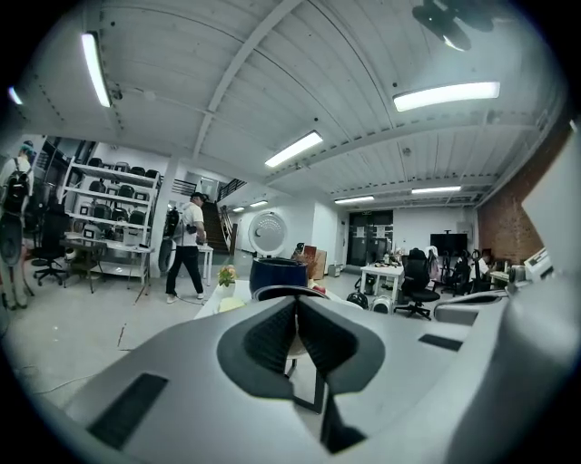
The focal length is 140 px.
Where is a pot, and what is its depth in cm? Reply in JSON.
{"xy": [269, 271], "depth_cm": 55.1}
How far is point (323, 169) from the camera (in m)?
3.062
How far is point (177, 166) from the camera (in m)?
2.279
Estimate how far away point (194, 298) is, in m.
1.788
